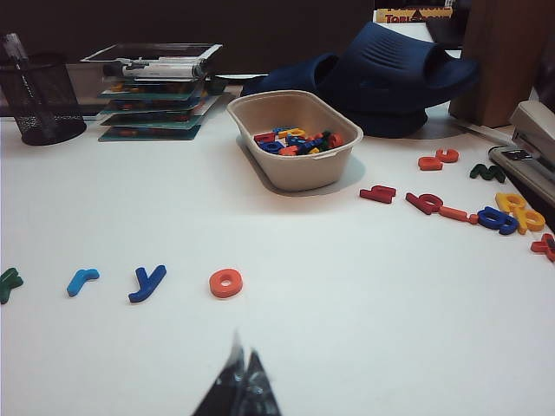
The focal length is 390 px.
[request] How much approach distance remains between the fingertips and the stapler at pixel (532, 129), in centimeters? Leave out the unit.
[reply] 30.6
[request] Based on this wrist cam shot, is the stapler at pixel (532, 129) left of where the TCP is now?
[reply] No
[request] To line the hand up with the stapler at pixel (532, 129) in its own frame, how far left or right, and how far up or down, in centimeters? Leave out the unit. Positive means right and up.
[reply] 24.3, -5.4
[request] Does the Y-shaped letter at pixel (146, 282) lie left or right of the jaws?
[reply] left
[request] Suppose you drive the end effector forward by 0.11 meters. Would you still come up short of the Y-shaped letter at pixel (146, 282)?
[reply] Yes
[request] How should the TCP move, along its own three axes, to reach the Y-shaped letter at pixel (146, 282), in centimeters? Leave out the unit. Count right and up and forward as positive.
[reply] -9.6, -12.2, 15.9
